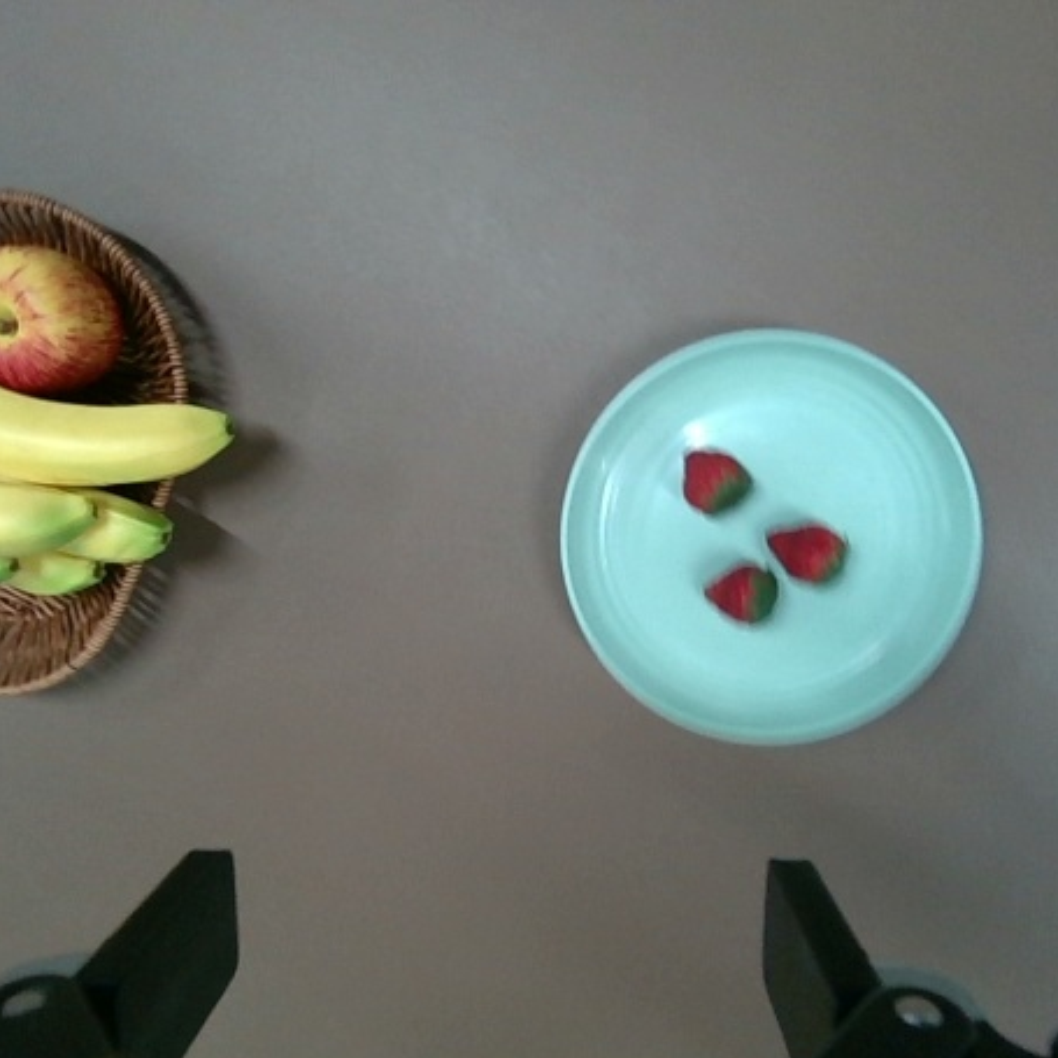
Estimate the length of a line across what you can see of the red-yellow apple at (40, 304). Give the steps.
Real span ≈ 7.0 cm
Edges: (13, 388), (58, 251)
Span in the image = √((58 − 13)² + (388 − 251)²) = 144 px
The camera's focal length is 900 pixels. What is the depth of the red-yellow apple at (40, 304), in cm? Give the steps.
Depth = focal length × real span ÷ span in the image = 900 × 7.0 ÷ 144 = 43.8 cm
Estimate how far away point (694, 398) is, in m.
0.44
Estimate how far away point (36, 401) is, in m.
0.43
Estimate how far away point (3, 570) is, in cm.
45.0
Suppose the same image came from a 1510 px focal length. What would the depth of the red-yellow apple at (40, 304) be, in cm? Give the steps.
Depth = focal length × real span ÷ span in the image = 1510 × 7.0 ÷ 144 = 73.4 cm
